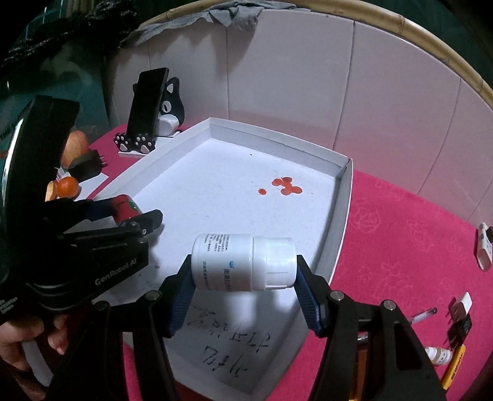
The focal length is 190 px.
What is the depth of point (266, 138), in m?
0.289
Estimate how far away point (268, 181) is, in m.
0.254
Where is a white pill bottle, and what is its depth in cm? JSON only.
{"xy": [226, 262], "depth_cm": 9.7}
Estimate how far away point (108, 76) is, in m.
0.333
